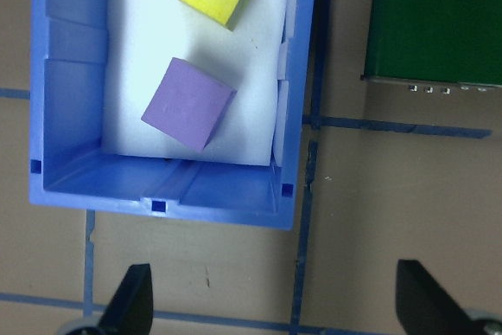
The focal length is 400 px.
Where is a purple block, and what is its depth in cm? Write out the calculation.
Pixel: (190, 101)
Endpoints: (171, 136), (204, 73)
Span in pixels = sqrt((204 - 171)**2 + (136 - 73)**2) = 71 px
Real span ~ 6.1 cm
Distance = focal length * real span / span in pixels = 400 * 6.1 / 71 = 34.4 cm
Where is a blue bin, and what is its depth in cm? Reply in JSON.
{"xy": [73, 175], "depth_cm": 34.7}
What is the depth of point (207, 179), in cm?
36.4
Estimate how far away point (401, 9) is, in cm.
34.3
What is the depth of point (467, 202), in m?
0.426
